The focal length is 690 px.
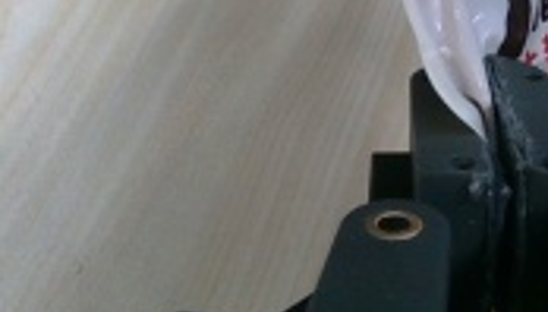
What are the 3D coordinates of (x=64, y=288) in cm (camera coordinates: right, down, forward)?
(-4.3, 2.8, 16.4)

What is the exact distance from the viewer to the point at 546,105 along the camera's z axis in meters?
0.090

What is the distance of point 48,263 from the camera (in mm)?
166

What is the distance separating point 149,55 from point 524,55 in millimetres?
108

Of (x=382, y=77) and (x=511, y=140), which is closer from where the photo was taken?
(x=511, y=140)

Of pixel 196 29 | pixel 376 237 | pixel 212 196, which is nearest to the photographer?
pixel 376 237

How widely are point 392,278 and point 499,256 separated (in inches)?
0.99

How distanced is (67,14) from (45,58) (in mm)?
16

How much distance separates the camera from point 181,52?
19.9 centimetres

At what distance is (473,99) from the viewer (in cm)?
9.5

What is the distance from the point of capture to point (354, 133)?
19.6 centimetres

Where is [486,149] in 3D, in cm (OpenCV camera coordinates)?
(2.8, -0.1, 8.8)

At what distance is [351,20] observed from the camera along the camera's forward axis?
0.711 feet

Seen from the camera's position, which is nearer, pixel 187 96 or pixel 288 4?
pixel 187 96

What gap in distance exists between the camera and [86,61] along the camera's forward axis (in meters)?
0.192

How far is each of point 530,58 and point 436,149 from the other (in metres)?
0.054

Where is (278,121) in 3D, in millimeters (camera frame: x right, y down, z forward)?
(2, -10, 194)

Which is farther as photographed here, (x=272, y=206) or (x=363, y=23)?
(x=363, y=23)

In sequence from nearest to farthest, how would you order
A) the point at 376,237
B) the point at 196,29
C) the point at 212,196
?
the point at 376,237, the point at 212,196, the point at 196,29

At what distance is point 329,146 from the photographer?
193 millimetres

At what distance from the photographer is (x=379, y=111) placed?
202mm

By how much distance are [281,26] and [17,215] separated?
0.088m

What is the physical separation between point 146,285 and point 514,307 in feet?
0.335
